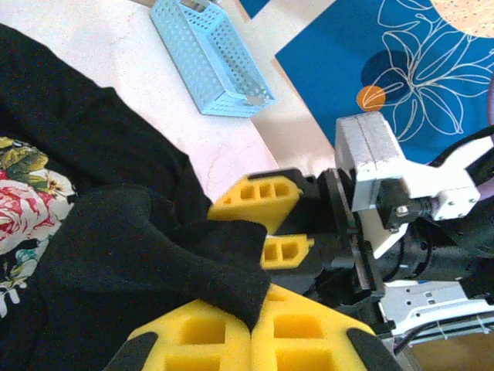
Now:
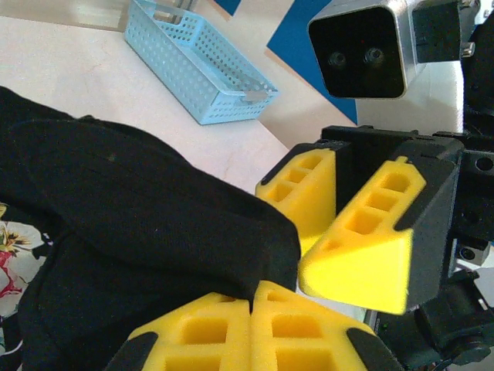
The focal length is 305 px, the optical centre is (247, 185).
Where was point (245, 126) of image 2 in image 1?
[238, 122]
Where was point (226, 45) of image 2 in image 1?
[239, 45]
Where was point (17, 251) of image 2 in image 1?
[56, 195]
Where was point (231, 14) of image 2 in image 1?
[251, 17]
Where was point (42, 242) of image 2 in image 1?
[72, 192]
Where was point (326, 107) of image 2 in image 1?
[310, 121]
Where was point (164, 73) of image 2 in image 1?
[180, 58]
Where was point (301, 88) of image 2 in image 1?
[294, 102]
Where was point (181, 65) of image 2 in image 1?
[197, 57]
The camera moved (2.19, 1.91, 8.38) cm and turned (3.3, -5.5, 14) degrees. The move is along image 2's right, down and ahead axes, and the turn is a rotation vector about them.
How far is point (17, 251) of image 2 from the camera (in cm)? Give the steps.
In image 1: (56, 195)
Lens distortion: small
With the camera's turn undone = (56, 195) rotated by (-3.3, 5.5, -14) degrees = (103, 252)
Shift in x = 103 − 17 = 86 px
Pixels from centre = 103 − 247 = -144 px
Depth = (focal length × move right − pixels from centre × move ahead) / shift = (305 × 2.19 − (-144) × 8.38) / 86 = (667.95 − (-1206.72)) / 86 = 1874.67 / 86 = 21.8 cm
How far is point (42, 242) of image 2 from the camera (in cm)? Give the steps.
In image 1: (72, 192)
Lens distortion: small
With the camera's turn undone = (72, 192) rotated by (-3.3, 5.5, -14) degrees = (116, 246)
Shift in x = 116 − 42 = 74 px
Pixels from centre = 116 − 247 = -131 px
Depth = (focal length × move right − pixels from centre × move ahead) / shift = (305 × 2.19 − (-131) × 8.38) / 74 = (667.95 − (-1097.78)) / 74 = 1765.73 / 74 = 23.9 cm
